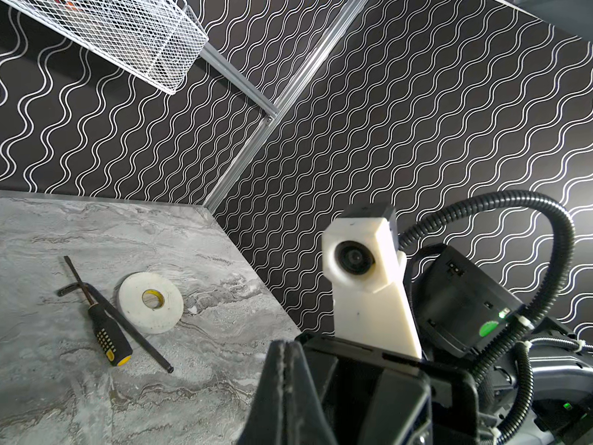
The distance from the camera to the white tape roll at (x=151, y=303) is 463 mm.
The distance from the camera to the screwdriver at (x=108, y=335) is 354 mm.
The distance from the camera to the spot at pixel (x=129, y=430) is 323 mm.
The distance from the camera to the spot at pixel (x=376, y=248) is 120 mm.
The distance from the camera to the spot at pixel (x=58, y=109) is 414 mm.
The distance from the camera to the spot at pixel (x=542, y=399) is 282 mm.
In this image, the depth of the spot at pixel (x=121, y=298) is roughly 419 mm.
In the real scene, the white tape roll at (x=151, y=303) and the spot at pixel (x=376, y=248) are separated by 479 mm, point to point.
